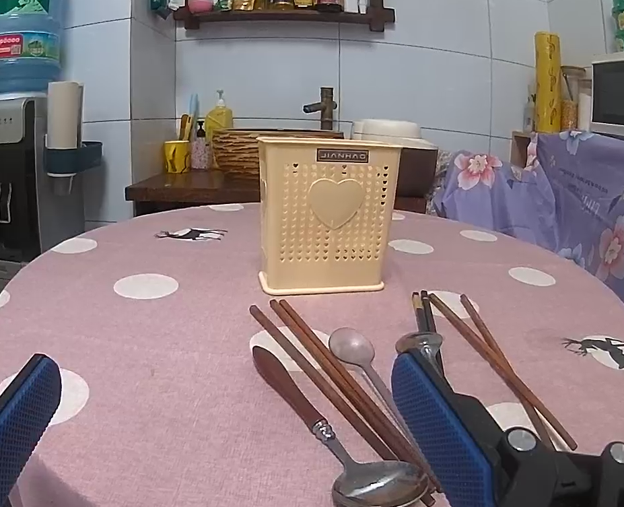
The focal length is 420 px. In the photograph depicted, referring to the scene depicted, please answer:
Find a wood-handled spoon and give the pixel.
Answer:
[326,435]

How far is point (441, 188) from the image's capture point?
1.049 metres

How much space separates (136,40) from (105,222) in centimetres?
54.9

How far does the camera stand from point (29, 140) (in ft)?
2.508

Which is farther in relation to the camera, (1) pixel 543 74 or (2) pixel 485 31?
(2) pixel 485 31

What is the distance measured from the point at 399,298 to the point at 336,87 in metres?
1.129

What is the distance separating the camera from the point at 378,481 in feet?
0.585

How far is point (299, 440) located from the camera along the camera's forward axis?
223 millimetres

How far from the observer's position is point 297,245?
1.345 feet

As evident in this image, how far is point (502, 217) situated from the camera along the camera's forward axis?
38.31 inches

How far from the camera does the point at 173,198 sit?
40.00 inches

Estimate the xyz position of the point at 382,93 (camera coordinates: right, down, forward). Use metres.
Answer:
(0.267, -0.559, 1.382)

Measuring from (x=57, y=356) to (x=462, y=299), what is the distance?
392mm

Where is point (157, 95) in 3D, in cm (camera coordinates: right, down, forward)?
(-48.2, -51.4, 119.4)

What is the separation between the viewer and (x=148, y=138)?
3.764ft

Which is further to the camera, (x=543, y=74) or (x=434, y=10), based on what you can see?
(x=434, y=10)

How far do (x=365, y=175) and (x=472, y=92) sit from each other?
4.058ft

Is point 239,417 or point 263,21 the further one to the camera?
point 263,21
